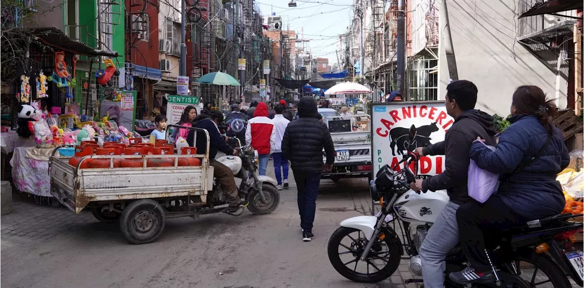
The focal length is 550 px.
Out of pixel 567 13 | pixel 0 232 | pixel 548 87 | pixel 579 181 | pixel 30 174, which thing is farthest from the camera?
pixel 548 87

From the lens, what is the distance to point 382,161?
7.39 m

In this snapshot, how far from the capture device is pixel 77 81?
50.7ft

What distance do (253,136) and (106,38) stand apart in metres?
8.92

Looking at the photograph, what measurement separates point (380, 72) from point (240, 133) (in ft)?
76.4

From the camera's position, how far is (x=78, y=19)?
15.6 metres

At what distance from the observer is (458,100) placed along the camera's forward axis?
173 inches

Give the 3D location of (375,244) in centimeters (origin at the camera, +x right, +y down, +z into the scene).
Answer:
(79, 96, 524)

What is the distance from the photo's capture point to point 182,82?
63.4 feet

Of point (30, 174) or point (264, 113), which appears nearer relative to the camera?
point (30, 174)

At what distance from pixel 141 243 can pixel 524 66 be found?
691 inches

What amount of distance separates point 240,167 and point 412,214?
456cm

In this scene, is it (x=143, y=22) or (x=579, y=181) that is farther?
(x=143, y=22)

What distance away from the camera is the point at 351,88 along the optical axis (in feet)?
88.8

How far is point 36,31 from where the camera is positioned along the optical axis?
382 inches

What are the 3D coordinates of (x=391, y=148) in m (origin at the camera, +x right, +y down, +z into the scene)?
(1.34, 0.06, 7.41)

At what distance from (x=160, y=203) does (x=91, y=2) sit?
10.3 metres

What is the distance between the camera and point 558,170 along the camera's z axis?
3947mm

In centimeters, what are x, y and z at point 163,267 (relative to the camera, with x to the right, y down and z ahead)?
(-150, 144, 644)

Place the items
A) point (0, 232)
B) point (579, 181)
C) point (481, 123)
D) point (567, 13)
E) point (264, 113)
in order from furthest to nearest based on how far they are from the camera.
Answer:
point (567, 13)
point (264, 113)
point (0, 232)
point (579, 181)
point (481, 123)

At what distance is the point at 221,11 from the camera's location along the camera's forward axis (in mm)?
43031

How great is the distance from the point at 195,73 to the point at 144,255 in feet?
86.6

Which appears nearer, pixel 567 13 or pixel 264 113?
pixel 264 113
